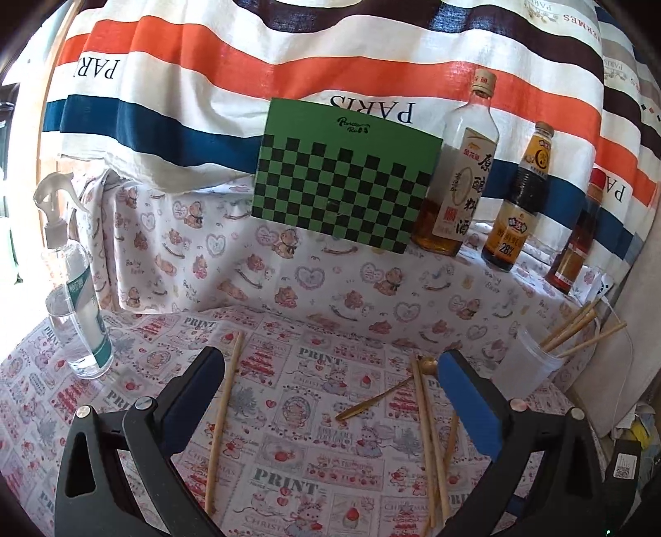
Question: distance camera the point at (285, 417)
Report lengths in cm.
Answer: Maybe 22.0 centimetres.

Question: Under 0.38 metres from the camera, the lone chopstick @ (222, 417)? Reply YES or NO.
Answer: YES.

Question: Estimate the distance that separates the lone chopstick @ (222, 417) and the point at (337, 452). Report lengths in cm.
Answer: Looks like 11.3 centimetres.

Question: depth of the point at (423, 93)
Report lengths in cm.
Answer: 26.5 centimetres.

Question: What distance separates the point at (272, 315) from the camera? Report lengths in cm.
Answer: 34.7 centimetres or so.

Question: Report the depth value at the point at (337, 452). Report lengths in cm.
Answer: The depth is 19.7 centimetres.

